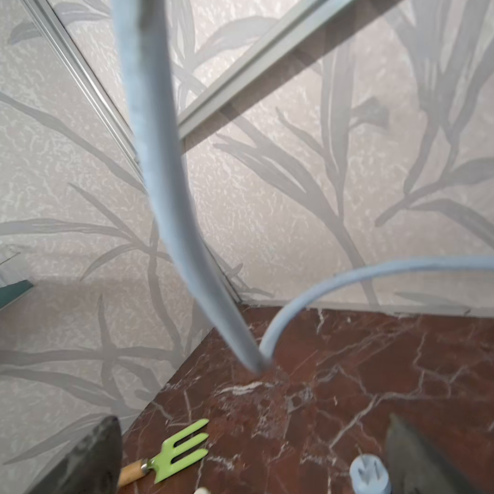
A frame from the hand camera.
what's the side-to-side gap from the fingers to the plug @ 370,476
Answer:
117 mm right.
Looking at the wrist camera feed, what's the up/down separation between the plug @ 370,476 and the gripper's pointing line?
Answer:
236 mm down.
What forward advance puts the fingertips level with the plug @ 370,476?
Answer:
122 mm.
